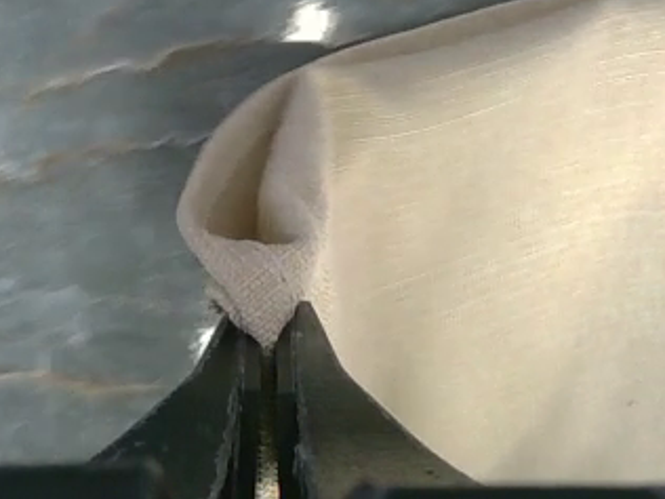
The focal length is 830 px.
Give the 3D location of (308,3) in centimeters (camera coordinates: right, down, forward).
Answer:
(-0.6, -6.0, 20.1)

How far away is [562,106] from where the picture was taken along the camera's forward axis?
0.743ft

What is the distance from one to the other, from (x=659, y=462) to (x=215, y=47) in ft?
0.721

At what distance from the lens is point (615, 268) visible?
10.25 inches

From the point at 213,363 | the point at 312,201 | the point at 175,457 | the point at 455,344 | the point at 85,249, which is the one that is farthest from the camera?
the point at 455,344

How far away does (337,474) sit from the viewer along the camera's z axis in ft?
0.256

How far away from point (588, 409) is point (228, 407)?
214mm

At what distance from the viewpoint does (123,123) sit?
0.663ft

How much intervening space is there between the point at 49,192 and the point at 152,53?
44 mm

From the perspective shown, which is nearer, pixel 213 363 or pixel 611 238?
pixel 213 363

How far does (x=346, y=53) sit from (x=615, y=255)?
0.360 ft

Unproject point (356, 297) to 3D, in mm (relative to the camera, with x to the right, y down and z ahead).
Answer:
(6, 13, 234)

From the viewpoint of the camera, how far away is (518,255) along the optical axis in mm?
246

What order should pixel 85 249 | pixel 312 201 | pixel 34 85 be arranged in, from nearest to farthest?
pixel 312 201 → pixel 34 85 → pixel 85 249

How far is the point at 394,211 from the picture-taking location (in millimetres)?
226

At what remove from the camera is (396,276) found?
0.773ft

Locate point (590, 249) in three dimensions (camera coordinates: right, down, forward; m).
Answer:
(0.077, 0.000, 0.254)

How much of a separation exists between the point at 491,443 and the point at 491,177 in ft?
0.314

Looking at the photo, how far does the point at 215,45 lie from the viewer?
0.654 ft

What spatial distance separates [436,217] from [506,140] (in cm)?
2.8

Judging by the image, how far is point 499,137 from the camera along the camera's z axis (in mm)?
225

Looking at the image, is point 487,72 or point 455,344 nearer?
point 487,72
